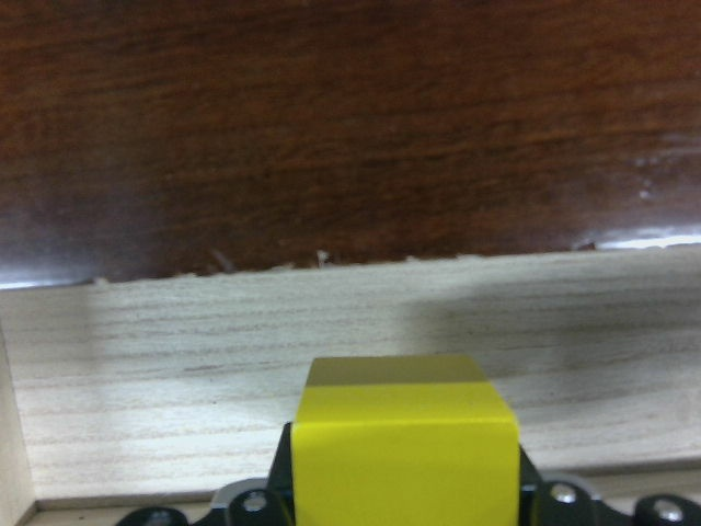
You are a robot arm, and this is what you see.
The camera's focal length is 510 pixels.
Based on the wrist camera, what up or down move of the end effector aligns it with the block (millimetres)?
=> Target offset 23 mm up.
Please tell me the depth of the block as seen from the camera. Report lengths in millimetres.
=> Its depth is about 114 mm.
